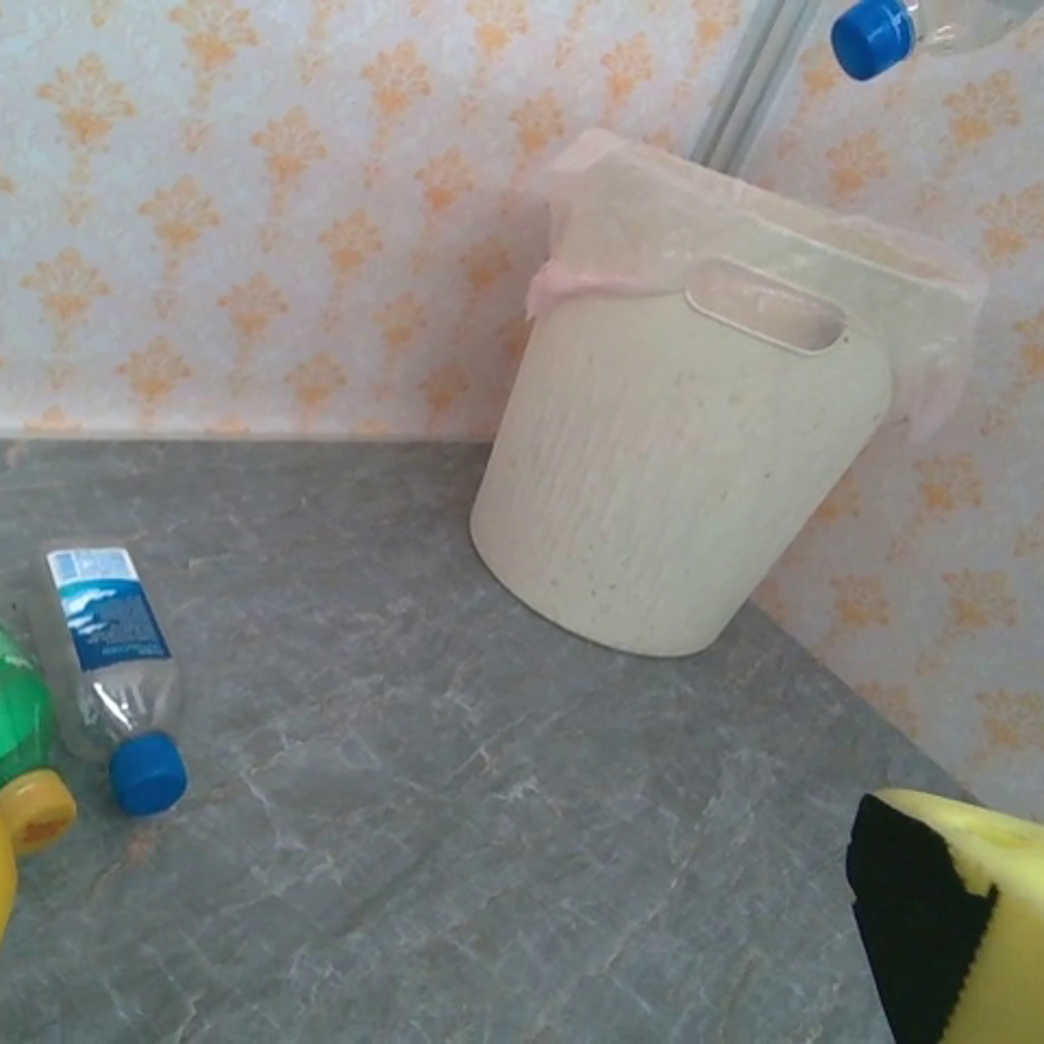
Compare the true physical dimensions of the blue cap at x=146, y=766 and the blue-capped bottle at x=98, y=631. Which is smaller?
[A] the blue cap
[B] the blue-capped bottle
Answer: [A]
Measured against the bin at x=731, y=331, does the yellow cap at x=35, y=803 sit left or right in the frame?
[A] left
[B] right
Answer: [A]
Could you check if the blue-capped bottle is to the left or right of the bin at x=731, y=331 in this image?
[A] left
[B] right
Answer: [A]
For the yellow cap at x=35, y=803 to reach the bin at x=731, y=331, which depth direction relative to the camera is needed: farther or closer?
[A] closer
[B] farther
Answer: [B]
Which way along the image's horizontal axis does the bin at x=731, y=331 need to go to meet the blue cap at x=146, y=766? Select left or right.
[A] left
[B] right
Answer: [A]
Image-space vertical direction needed to move the blue cap at x=146, y=766 onto the bin at x=731, y=331: up or down?
[A] up
[B] down
Answer: [A]
The bin at x=731, y=331 is the goal: which vertical direction on screen gets the yellow cap at x=35, y=803 there?
[A] up
[B] down
Answer: [A]
